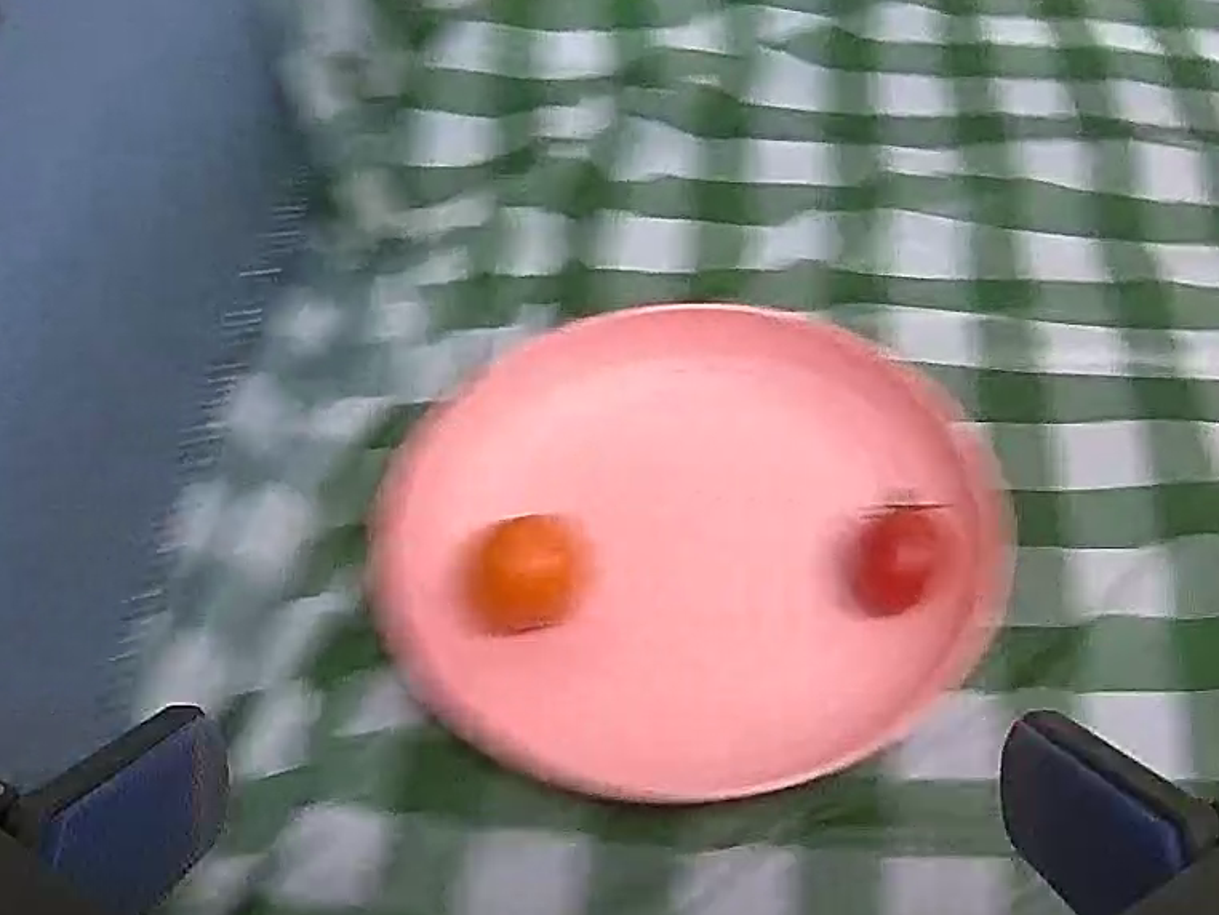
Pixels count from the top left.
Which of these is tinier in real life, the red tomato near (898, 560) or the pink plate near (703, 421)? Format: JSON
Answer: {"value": "red tomato"}
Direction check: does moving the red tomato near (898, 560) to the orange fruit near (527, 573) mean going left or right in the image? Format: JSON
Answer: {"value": "left"}
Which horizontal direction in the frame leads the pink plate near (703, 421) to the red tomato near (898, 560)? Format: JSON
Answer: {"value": "right"}
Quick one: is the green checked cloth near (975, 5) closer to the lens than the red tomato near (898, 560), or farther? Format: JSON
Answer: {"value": "farther"}
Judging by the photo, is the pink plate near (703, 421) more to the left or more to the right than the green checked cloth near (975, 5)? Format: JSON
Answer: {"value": "left"}
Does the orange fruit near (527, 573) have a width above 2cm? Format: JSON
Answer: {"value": true}
